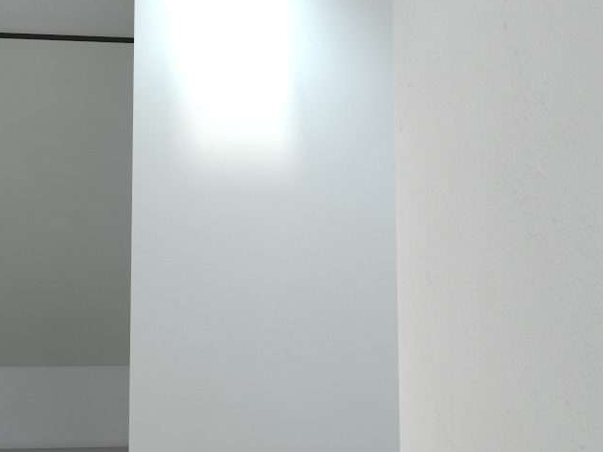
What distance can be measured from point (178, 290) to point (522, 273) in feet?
11.5

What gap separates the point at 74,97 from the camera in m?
6.67

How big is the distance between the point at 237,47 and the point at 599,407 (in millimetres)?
4063

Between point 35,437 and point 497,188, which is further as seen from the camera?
point 35,437

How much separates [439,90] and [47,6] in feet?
16.1

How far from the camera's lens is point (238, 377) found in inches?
187

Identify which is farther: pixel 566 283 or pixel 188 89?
pixel 188 89

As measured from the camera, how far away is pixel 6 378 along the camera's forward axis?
931cm

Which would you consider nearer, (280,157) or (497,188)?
(497,188)

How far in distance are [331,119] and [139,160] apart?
115 cm

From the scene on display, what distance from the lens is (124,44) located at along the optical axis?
20.9 feet

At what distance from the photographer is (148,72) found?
15.8 ft

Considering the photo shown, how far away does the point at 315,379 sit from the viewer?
4835 mm

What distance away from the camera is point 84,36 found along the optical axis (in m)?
6.10

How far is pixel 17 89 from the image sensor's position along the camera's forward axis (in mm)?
6543

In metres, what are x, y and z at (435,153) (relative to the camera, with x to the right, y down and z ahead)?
(0.28, -0.15, 1.81)

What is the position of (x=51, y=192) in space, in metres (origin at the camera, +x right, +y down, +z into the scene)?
(-2.22, -0.30, 7.41)

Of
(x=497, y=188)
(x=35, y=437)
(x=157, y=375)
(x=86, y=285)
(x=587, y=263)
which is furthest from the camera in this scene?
(x=35, y=437)

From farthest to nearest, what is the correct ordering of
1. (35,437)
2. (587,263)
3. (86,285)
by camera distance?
(35,437), (86,285), (587,263)

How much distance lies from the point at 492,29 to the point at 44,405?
879cm

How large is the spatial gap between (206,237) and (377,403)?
1.36m

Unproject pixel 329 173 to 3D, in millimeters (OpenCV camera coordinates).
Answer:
(162, -304, 4976)

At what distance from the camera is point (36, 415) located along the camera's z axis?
9.33m
